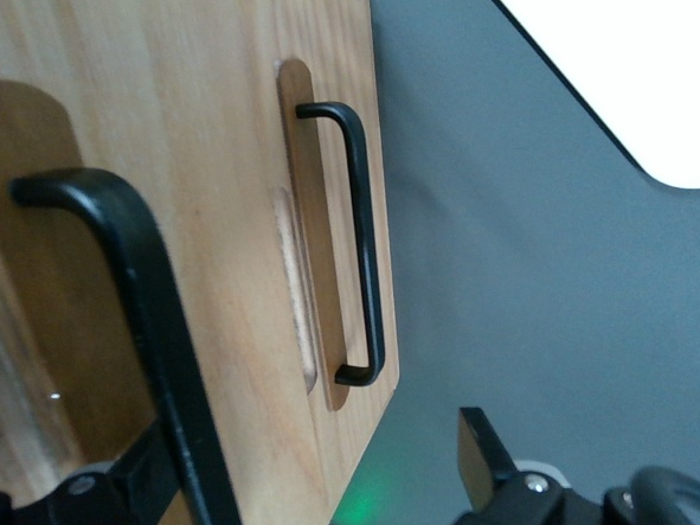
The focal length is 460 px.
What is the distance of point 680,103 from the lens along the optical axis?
0.884 feet

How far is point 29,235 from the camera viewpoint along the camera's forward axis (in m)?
0.109

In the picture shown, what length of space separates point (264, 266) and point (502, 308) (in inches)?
9.08

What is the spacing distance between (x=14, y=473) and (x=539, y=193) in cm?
32.2

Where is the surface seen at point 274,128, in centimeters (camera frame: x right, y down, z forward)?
(-3.5, -6.3, 21.3)

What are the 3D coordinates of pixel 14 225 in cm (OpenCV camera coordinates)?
(-7.9, -0.9, 10.6)

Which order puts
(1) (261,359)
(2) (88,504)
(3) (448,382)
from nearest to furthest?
(2) (88,504) → (1) (261,359) → (3) (448,382)

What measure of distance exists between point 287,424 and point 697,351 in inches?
11.54

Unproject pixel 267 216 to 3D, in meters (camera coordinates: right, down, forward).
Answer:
(-0.038, -0.021, 0.211)

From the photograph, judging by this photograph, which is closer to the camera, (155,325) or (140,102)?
(155,325)

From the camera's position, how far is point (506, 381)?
1.295 ft

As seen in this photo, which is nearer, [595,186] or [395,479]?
[595,186]

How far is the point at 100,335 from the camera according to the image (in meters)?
0.128

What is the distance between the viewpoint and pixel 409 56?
0.325m

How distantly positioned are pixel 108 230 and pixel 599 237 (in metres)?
0.319

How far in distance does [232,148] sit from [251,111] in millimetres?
22

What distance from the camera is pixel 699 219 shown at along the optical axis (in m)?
0.292

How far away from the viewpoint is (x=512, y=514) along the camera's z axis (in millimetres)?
83

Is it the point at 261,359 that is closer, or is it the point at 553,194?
the point at 261,359

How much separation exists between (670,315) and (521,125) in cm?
17.1

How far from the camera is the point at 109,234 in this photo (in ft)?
0.319

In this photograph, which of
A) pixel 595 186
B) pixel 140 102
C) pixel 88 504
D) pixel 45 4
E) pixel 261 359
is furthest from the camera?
pixel 595 186

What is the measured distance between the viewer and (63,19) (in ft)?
0.385
